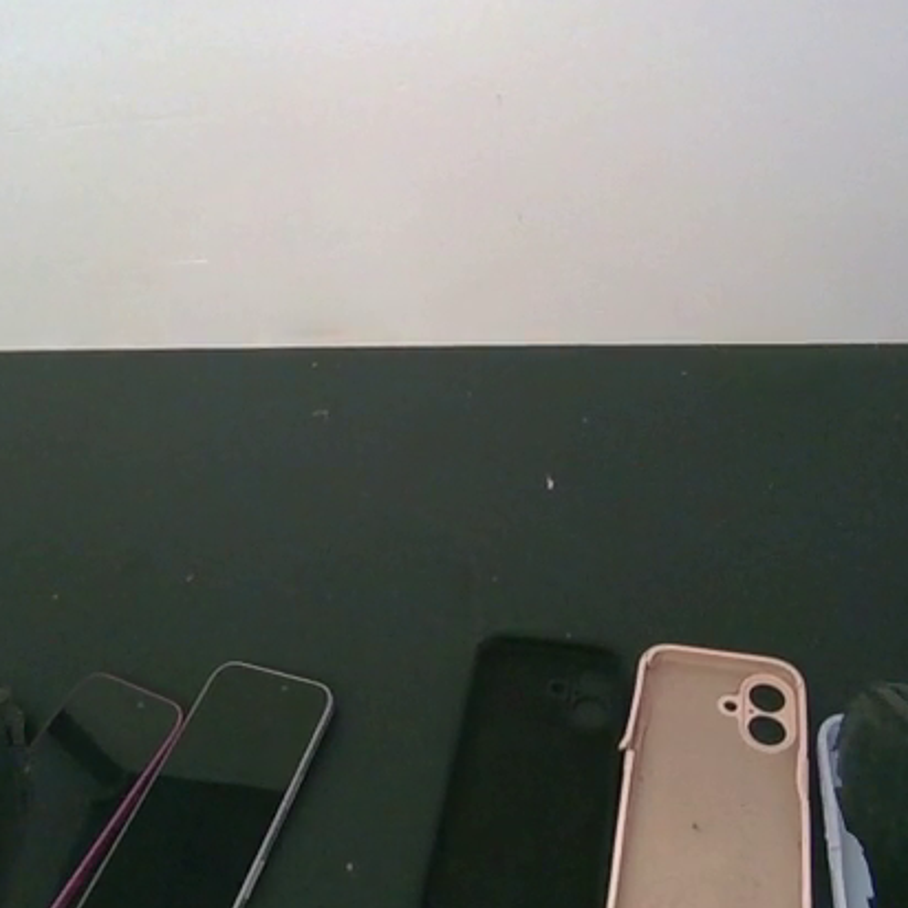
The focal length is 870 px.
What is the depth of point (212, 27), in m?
0.522
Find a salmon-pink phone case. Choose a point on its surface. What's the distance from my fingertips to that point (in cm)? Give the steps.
Where the fingertips would meet: pixel (434, 734), depth ≈ 9.6 cm
Salmon-pink phone case: pixel (710, 878), depth ≈ 35.1 cm
Forward = object depth - fingertip depth = 35.1 - 9.6 = 25.5 cm
Right of the fingertips ≈ 12.1 cm
Down from the fingertips ≈ 14.9 cm
Distance = sqrt(forward^2 + right^2 + down^2) = sqrt(25.5^2 + 12.1^2 + 14.9^2) = 31.9 cm
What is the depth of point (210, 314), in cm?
68.3
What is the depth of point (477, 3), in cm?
48.3
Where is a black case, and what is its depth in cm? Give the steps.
Location: (519, 867)
Edge pixels: (448, 783), (616, 808)
Size in pixels = sqrt((616 - 448)^2 + (808 - 783)^2) = 170 px
Actual size ≈ 7.6 cm
Depth = focal length * actual size / size in pixels = 870 * 7.6 / 170 = 38.9 cm
